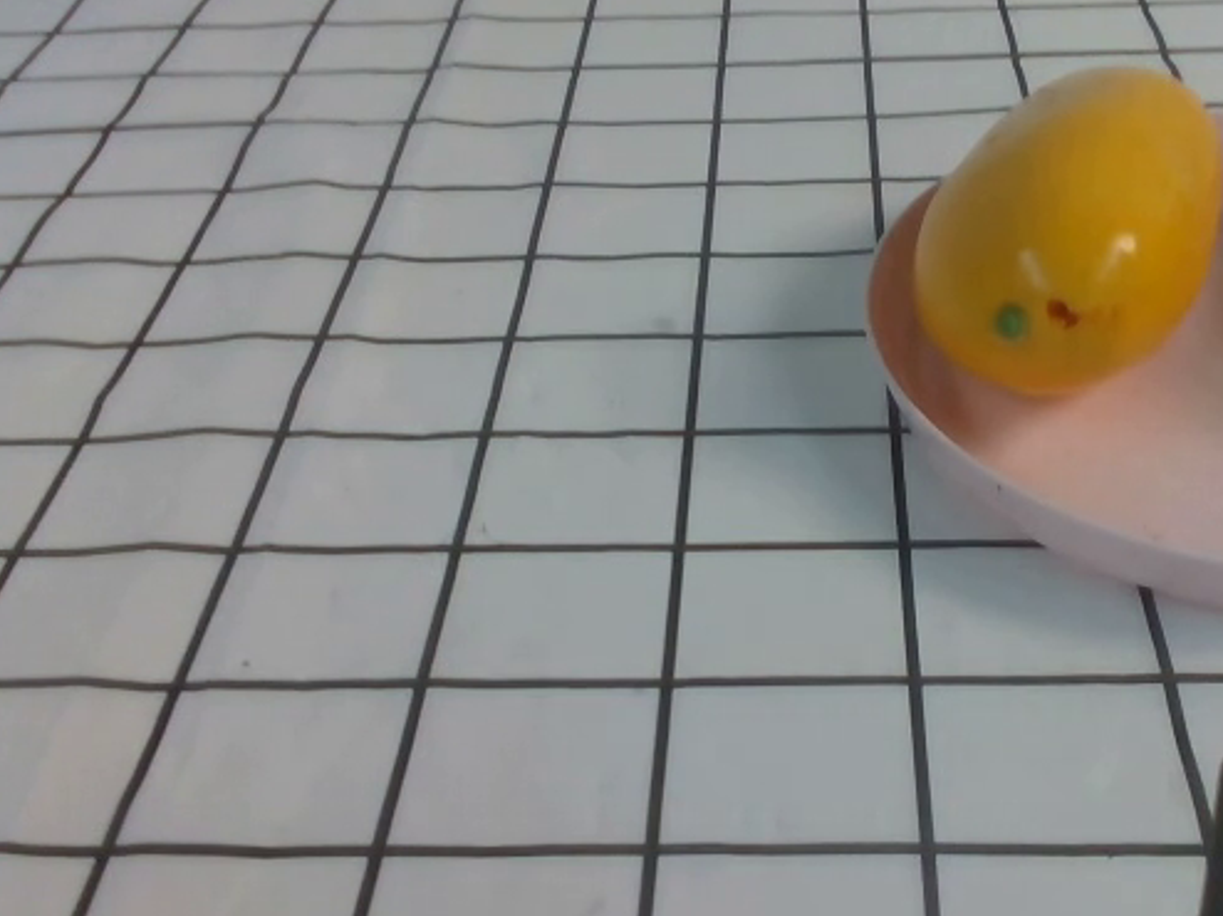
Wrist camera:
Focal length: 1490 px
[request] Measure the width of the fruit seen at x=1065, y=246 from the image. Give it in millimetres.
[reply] 59 millimetres.
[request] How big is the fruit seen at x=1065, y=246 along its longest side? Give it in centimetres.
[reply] 8.3 centimetres.
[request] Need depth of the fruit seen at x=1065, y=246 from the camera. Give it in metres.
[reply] 0.298 metres.
